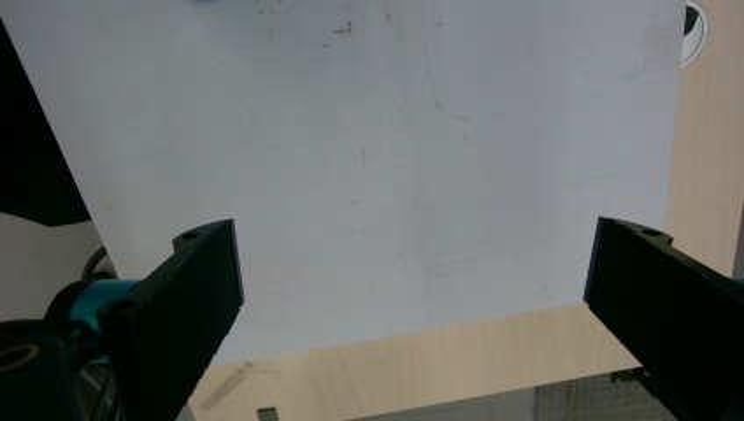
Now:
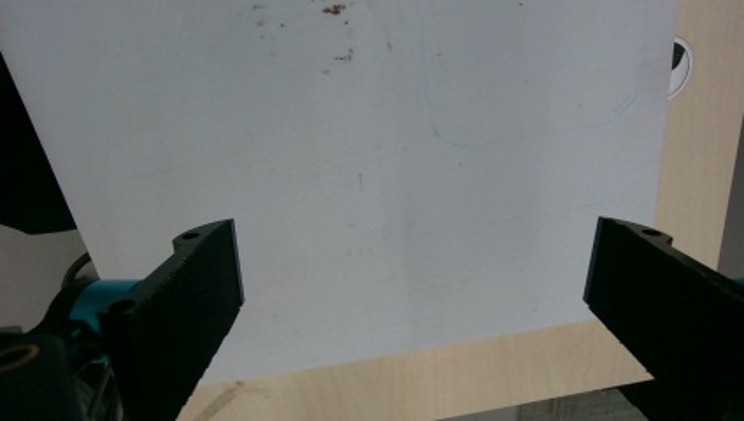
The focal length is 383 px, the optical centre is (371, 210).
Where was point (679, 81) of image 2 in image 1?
[693, 47]
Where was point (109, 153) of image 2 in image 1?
[115, 133]
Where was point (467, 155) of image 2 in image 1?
[471, 128]
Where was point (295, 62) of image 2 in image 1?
[295, 37]
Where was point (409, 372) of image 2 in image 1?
[418, 353]
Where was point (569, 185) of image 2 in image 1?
[577, 158]
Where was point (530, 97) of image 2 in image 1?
[535, 67]
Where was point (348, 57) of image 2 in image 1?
[347, 30]
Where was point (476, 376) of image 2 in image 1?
[486, 357]
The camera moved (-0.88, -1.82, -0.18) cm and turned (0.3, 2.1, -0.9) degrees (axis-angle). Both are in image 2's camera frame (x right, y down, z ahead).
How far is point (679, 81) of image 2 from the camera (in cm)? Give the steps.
Match in image 1: (693, 47)
Lens distortion: small
With the camera's turn undone = (693, 47) rotated by (-0.3, -2.1, 0.9) degrees = (671, 59)
Disparity in y = 59 − 81 = -22 px
Pixels from centre = 59 − 210 = -151 px
Depth = (focal length × move down − pixels from centre × move ahead) / disparity = (383 × (-1.82) − (-151) × (-0.18)) / (-22) = (-697.06 − 27.18) / (-22) = -724.24 / (-22) = 32.9 cm
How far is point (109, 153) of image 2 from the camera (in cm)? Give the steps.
Match in image 1: (115, 133)
Lens distortion: small
With the camera's turn undone = (115, 133) rotated by (-0.3, -2.1, 0.9) degrees = (96, 129)
Disparity in y = 129 − 153 = -24 px
Pixels from centre = 129 − 210 = -81 px
Depth = (focal length × move down − pixels from centre × move ahead) / disparity = (383 × (-1.82) − (-81) × (-0.18)) / (-24) = (-697.06 − 14.58) / (-24) = -711.64 / (-24) = 29.7 cm
